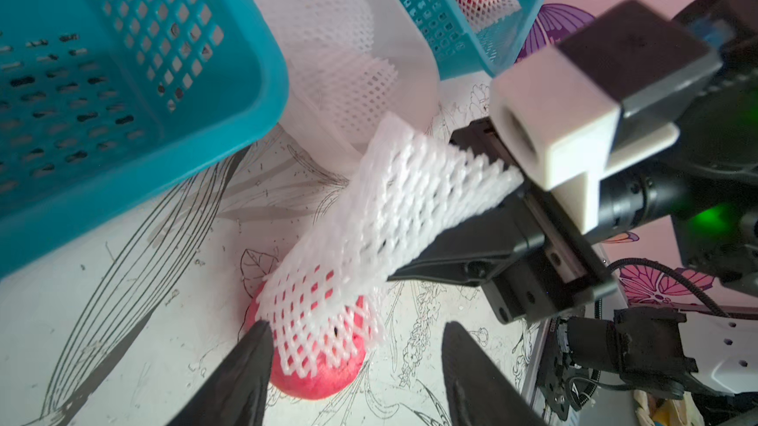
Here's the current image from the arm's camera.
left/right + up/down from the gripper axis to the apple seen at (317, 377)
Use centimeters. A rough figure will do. You'd move 2 centimeters to the left and 7 centimeters down.
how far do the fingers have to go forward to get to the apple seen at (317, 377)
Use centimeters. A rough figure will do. 3 centimeters along the approach axis.
